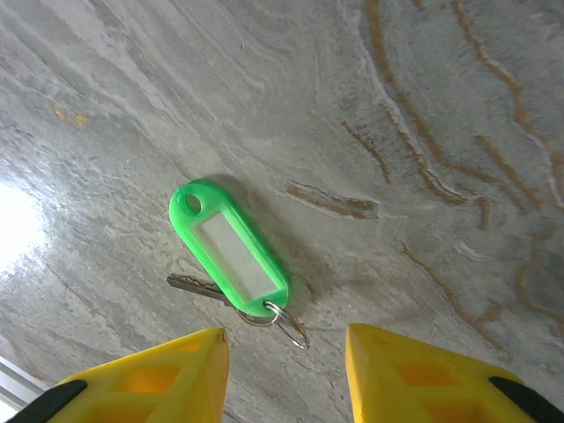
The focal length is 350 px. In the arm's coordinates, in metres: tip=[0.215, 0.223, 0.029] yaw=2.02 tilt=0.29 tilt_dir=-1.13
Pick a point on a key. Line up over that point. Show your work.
Key: pixel (227, 248)
Where the gripper would land: (302, 302)
Error right in the picture ≈ -0.023 m
Error up in the picture ≈ 0.017 m
Picture right, in the arm's axes = (cos(yaw), sin(yaw)) = (cos(2.02), sin(2.02)) = (-0.434, 0.901)
Picture up, in the arm's axes = (-sin(yaw), cos(yaw)) = (-0.901, -0.434)
Move = error right × picture right + error up × picture up = -0.023 × (-0.434, 0.901) + 0.017 × (-0.901, -0.434) = (-0.005, -0.028) m
Goal = tip + move = (0.215, 0.223) + (-0.005, -0.028) = (0.210, 0.195) m
Distance to move = √((-0.005)² + (-0.028)²) = 0.028 m
Lined up already (within 0.02 m)? 0.028 ≥ 0.02, so no
